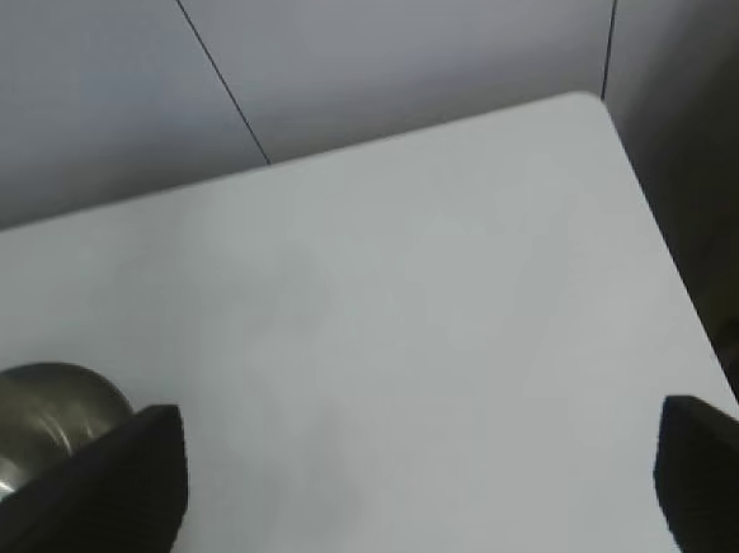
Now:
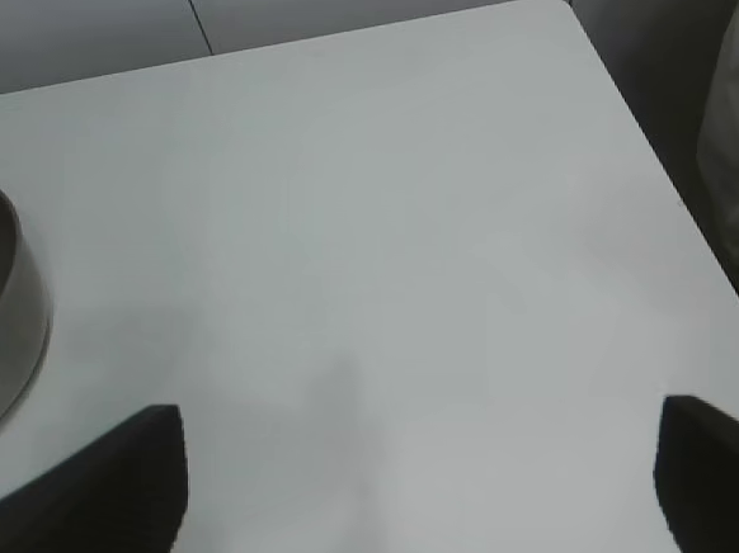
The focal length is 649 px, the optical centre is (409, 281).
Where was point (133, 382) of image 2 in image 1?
out of view
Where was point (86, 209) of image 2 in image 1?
hidden
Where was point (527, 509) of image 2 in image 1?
out of view
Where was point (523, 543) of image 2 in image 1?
out of view
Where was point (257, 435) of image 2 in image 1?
out of view
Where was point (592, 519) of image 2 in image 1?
out of view
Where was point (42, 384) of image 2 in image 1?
out of view
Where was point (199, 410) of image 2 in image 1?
out of view
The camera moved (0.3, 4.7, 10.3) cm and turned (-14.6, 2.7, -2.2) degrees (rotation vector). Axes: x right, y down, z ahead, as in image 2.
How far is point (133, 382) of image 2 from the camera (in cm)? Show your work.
In image 1: out of view, so can't triangulate
Estimated depth: about 39.8 cm
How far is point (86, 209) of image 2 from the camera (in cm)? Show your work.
In image 1: hidden, so can't triangulate
Estimated depth: about 50.6 cm
